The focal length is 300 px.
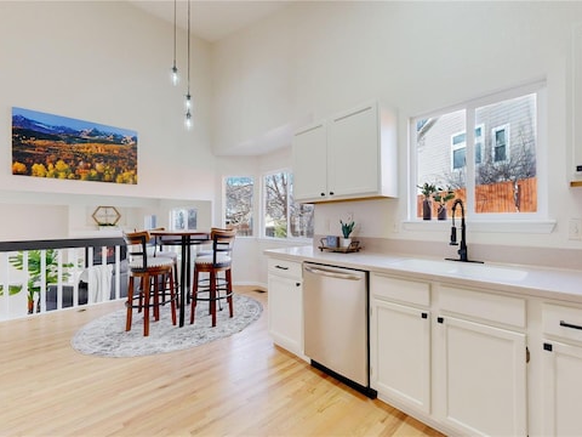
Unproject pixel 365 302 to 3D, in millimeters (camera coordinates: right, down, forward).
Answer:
(504, 557, 1933)

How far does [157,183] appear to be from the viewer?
4.96 m

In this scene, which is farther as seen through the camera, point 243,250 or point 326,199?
point 243,250

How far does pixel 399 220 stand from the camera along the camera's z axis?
243cm

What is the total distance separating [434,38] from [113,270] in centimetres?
496

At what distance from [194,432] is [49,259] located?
12.0 ft

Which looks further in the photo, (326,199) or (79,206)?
(79,206)

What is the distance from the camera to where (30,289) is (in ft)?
13.7

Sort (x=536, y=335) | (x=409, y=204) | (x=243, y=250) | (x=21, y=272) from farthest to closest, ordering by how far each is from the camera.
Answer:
(x=243, y=250) > (x=21, y=272) > (x=409, y=204) > (x=536, y=335)

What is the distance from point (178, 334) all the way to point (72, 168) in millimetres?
2770

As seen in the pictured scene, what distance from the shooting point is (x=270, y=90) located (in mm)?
4044

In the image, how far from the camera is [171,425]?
6.00 feet

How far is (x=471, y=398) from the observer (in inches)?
55.2

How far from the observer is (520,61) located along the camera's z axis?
173cm

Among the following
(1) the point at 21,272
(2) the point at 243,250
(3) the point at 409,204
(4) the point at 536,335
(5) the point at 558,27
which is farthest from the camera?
(2) the point at 243,250

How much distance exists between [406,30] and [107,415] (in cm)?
344

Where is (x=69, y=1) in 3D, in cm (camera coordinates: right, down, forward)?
(-281, -280, 424)

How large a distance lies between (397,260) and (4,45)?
4.99m

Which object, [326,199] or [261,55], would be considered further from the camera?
[261,55]

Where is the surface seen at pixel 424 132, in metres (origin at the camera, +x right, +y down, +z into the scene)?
(1.12, -0.71, 2.36)

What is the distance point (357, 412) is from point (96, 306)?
380 centimetres

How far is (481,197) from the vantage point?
1986 mm

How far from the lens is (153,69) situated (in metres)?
4.90
